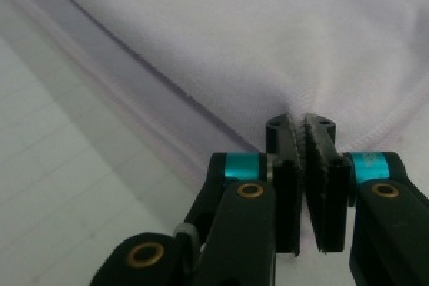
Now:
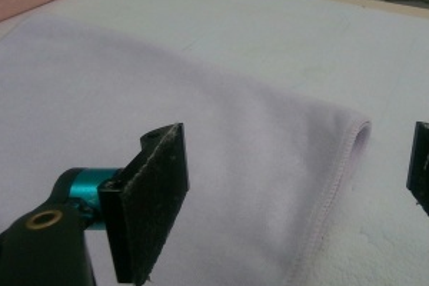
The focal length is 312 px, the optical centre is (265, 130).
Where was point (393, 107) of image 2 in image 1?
out of view
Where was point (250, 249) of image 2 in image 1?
hidden
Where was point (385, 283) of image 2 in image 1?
out of view
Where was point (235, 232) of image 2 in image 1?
hidden
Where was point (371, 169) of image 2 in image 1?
out of view
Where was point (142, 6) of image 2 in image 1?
out of view
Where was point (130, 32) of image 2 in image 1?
out of view
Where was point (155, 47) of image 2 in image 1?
out of view
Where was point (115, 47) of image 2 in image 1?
out of view
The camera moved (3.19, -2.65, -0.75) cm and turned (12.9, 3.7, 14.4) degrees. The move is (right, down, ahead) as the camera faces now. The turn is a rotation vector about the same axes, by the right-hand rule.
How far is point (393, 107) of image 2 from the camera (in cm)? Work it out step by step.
Match in image 1: out of view, so can't triangulate
Depth by eye ≈ 24.2 cm
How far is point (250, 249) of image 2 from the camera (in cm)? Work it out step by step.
Match in image 1: hidden, so can't triangulate
Depth by eye ≈ 16.7 cm
